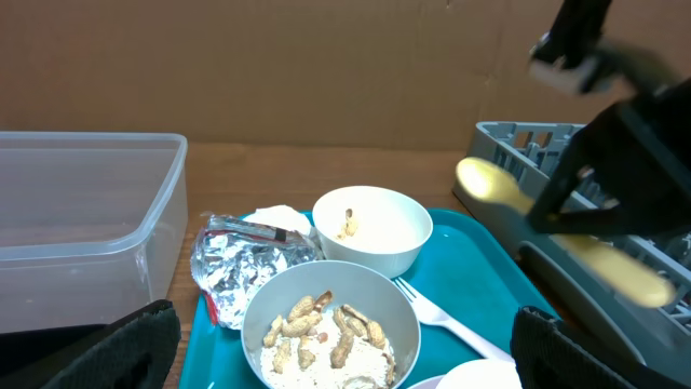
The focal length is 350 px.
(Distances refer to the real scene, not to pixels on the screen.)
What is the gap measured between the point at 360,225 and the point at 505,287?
6.38 inches

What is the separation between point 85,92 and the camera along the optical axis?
54.2 centimetres

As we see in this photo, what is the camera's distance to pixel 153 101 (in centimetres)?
55.7

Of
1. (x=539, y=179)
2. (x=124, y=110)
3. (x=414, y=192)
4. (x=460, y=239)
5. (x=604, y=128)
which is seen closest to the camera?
(x=604, y=128)

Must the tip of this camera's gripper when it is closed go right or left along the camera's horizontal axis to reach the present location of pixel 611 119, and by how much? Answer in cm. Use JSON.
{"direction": "right", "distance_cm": 13.4}

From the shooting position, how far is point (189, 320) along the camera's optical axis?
11.23 inches

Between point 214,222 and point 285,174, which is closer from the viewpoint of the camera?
point 214,222

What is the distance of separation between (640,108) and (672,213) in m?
0.05

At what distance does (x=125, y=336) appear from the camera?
7.3 centimetres

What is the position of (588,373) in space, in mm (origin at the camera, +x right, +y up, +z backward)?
(47, -34, -67)

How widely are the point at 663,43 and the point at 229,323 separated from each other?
2.632 ft

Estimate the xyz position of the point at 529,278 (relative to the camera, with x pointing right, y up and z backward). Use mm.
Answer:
(193, -87, -367)

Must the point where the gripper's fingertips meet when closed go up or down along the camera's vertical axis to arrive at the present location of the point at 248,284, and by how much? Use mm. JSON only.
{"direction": "down", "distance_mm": 39}

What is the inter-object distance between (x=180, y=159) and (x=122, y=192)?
0.361 ft

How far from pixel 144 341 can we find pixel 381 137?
57.4cm

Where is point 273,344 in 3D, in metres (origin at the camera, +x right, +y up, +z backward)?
(-0.053, -0.109, -0.257)

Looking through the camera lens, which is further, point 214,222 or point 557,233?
point 214,222

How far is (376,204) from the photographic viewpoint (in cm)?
40.1

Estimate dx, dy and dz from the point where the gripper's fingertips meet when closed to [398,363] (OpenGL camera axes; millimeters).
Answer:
(38, -83, -148)

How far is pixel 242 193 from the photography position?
18.17 inches

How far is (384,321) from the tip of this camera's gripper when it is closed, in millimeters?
190

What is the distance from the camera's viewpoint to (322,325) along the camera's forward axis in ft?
0.90

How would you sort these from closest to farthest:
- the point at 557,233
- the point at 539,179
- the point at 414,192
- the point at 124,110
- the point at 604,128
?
the point at 604,128 < the point at 557,233 < the point at 539,179 < the point at 414,192 < the point at 124,110

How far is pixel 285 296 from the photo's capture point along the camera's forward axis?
0.902 ft

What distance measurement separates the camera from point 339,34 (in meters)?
0.54

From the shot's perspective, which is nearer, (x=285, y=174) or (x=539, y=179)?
(x=539, y=179)

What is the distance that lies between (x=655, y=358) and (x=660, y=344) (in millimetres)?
11
